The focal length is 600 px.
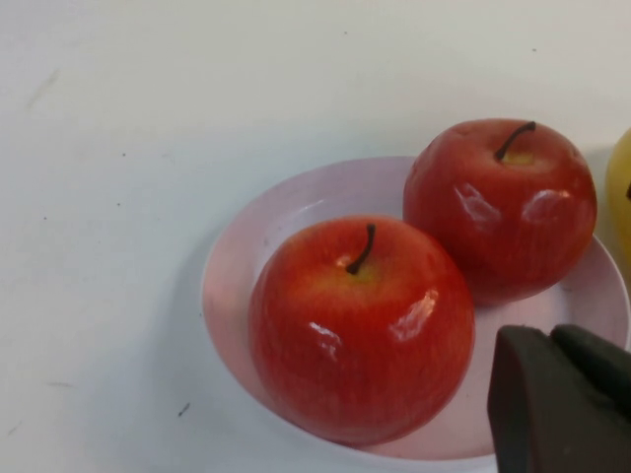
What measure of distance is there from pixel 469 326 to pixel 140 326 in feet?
0.488

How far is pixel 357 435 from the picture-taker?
0.202 m

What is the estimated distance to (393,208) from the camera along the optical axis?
0.329 m

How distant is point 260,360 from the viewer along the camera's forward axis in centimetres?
20.5

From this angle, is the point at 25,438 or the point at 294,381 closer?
the point at 294,381

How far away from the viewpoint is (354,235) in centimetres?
20.9

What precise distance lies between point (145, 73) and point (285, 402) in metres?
0.332

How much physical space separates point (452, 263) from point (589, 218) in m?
0.064

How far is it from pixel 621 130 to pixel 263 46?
272 millimetres

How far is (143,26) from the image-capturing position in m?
0.519

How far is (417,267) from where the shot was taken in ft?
0.652

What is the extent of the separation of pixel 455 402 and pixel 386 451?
0.036 m

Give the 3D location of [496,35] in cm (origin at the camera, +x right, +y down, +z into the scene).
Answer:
(15.1, -17.6, 49.5)

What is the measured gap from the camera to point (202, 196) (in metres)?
0.344

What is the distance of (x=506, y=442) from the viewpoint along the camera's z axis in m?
0.073

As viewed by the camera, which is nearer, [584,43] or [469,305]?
[469,305]

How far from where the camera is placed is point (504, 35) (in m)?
0.495

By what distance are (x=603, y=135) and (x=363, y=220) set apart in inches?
9.58

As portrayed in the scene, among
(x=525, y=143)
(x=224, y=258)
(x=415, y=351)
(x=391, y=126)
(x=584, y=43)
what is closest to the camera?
(x=415, y=351)

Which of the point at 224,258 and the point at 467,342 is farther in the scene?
the point at 224,258

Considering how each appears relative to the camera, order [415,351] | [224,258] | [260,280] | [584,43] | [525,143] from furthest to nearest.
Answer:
1. [584,43]
2. [224,258]
3. [525,143]
4. [260,280]
5. [415,351]

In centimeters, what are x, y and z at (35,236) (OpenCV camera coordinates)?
(-14.6, -0.7, 31.9)

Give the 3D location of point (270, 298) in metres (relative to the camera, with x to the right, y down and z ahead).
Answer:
(-0.014, 0.016, 0.200)
